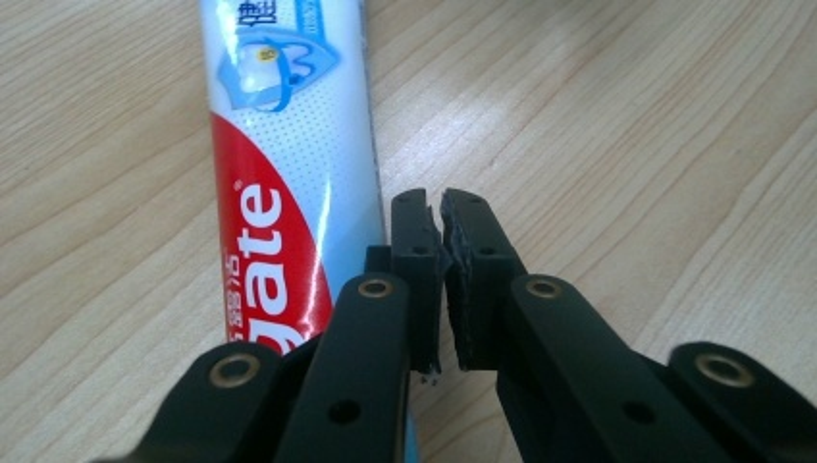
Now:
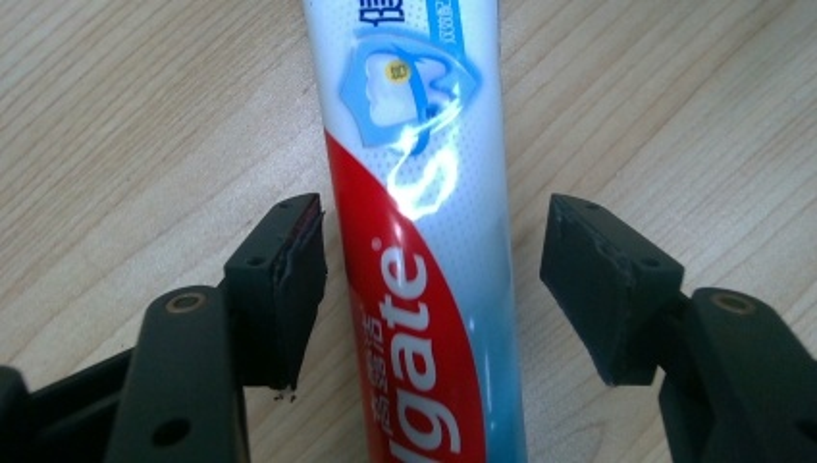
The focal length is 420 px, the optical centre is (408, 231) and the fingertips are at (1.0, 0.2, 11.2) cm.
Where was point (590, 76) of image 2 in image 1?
[460, 85]
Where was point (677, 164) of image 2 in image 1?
[545, 154]
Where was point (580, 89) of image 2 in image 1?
[452, 95]
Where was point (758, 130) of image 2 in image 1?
[611, 127]
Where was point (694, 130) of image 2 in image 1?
[556, 127]
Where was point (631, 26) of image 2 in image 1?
[490, 50]
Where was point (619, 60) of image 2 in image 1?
[483, 74]
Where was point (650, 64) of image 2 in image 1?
[511, 77]
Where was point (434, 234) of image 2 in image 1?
[290, 170]
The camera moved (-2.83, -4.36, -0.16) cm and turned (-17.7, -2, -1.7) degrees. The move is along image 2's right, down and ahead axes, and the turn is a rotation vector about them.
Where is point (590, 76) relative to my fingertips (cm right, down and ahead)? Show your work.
Match in image 1: (460, 85)
Lens distortion: small
With the camera's turn undone = (460, 85) rotated by (17.7, 2, 1.7) degrees = (493, -83)
Parallax in y = -83 - 76 = -159 px
Pixels from centre = -83 - 231 = -314 px
Depth = (focal length × move down - pixels from centre × move ahead) / parallax = (420 × (-4.36) - (-314) × (-0.16)) / (-159) = (-1831.2 - 50.24) / (-159) = -1881.44 / (-159) = 11.8 cm
Right of the camera = (x - centre x) × depth / focal length = (590 - 408) × 11.8 / 420 = 5.1 cm
Down from the camera = (y - centre y) × depth / focal length = (76 - 231) × 11.8 / 420 = -4.4 cm
Offset = (right, down, depth) - fingertips = (5.1, -4.4, 11.8) - (1.0, 0.2, 11.2) = (4.1, -4.6, 0.6) cm
Between the fingers? no
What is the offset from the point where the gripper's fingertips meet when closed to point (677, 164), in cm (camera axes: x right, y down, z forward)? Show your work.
Match in image 1: (545, 154)
Lens distortion: small
With the camera's turn undone = (545, 154) rotated by (17.7, 2, 1.7) degrees = (583, 10)
Parallax in y = 10 - 164 = -154 px
Pixels from centre = 10 - 231 = -221 px
Depth = (focal length × move down - pixels from centre × move ahead) / parallax = (420 × (-4.36) - (-221) × (-0.16)) / (-154) = (-1831.2 - 35.36) / (-154) = -1866.56 / (-154) = 12.1 cm
Right of the camera = (x - centre x) × depth / focal length = (677 - 408) × 12.1 / 420 = 7.7 cm
Down from the camera = (y - centre y) × depth / focal length = (164 - 231) × 12.1 / 420 = -1.9 cm
Offset = (right, down, depth) - fingertips = (7.7, -1.9, 12.1) - (1.0, 0.2, 11.2) = (6.7, -2.1, 0.9) cm
Between the fingers? no
